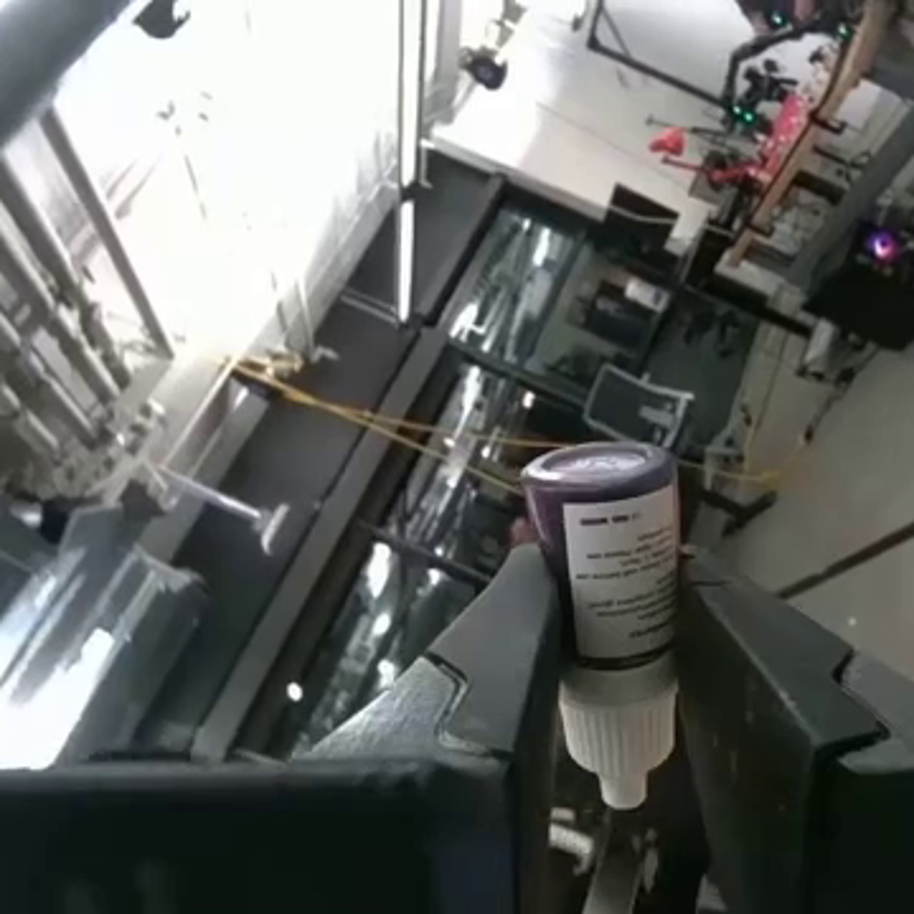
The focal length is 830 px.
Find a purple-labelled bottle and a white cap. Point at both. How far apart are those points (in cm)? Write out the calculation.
Purple-labelled bottle: pixel (602, 503), depth ~ 9.4 cm
White cap: pixel (615, 699), depth ~ 10.1 cm
Gap in the image plane ~ 2.5 cm
Depth gap = 10.1 - 9.4 = 0.7 cm
Total distance = sqrt(gap in the image plane**2 + depth gap**2) = sqrt(2.5**2 + 0.7**2) = 2.6 cm
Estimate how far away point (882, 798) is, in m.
0.06
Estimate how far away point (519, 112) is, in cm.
464.9
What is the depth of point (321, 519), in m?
4.32
